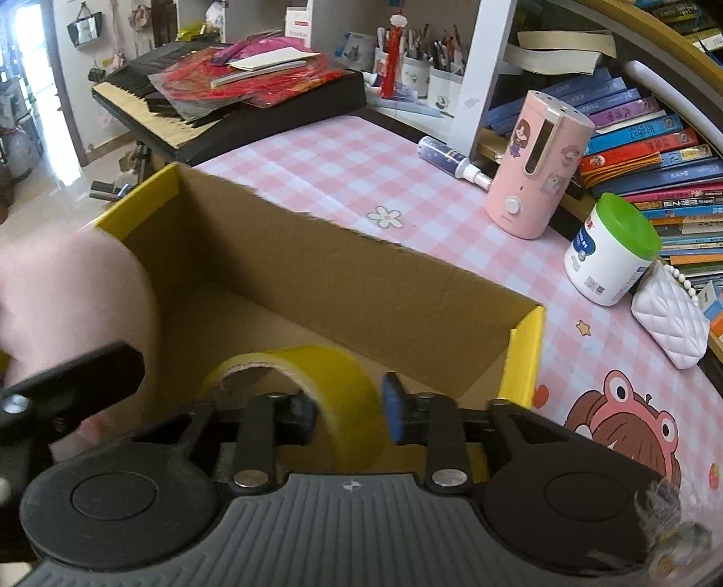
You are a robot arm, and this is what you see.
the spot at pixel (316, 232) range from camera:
7.0 inches
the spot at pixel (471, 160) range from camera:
17.2 inches
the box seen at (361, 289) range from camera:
7.6 inches
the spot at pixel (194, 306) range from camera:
10.3 inches
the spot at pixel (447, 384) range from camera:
8.7 inches
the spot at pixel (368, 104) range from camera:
22.1 inches
